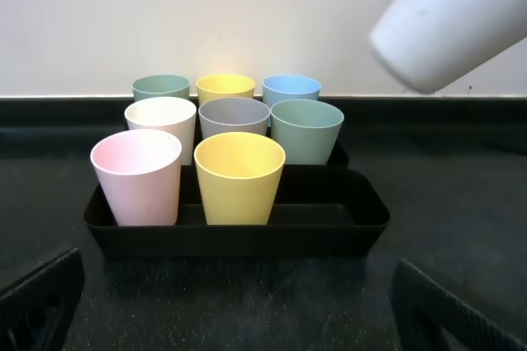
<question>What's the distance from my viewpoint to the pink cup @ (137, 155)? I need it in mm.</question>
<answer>Roughly 305 millimeters from the viewpoint.</answer>
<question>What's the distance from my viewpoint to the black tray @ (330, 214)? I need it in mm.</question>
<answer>Roughly 338 millimeters from the viewpoint.</answer>
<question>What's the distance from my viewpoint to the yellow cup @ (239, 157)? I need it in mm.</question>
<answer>Roughly 297 millimeters from the viewpoint.</answer>
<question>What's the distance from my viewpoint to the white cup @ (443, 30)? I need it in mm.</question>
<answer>Roughly 160 millimeters from the viewpoint.</answer>
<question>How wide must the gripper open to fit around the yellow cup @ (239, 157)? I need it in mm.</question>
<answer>About 63 millimeters.</answer>
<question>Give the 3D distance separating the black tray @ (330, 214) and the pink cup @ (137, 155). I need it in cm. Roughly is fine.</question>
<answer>About 20 centimeters, straight-line.</answer>
